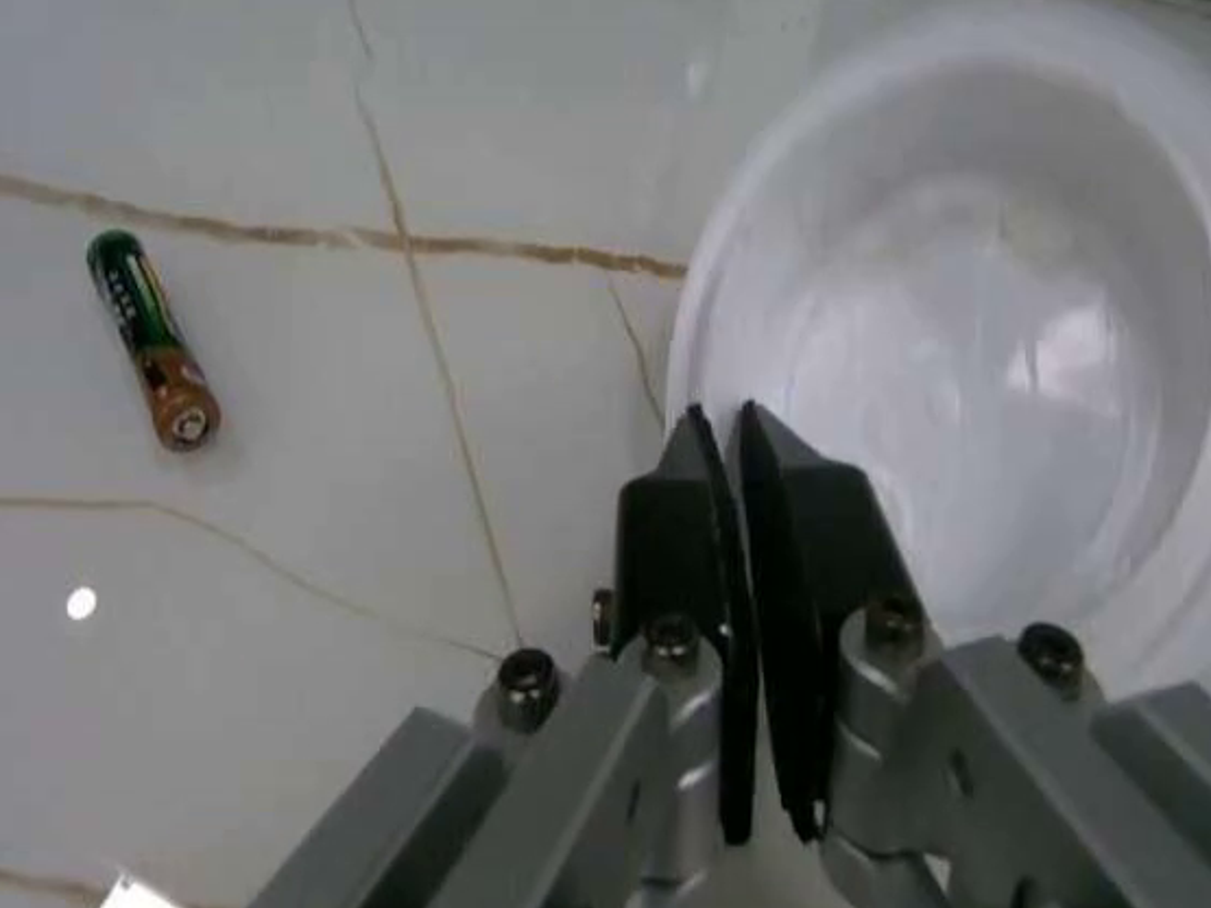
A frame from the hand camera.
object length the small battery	44 mm
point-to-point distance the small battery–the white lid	172 mm
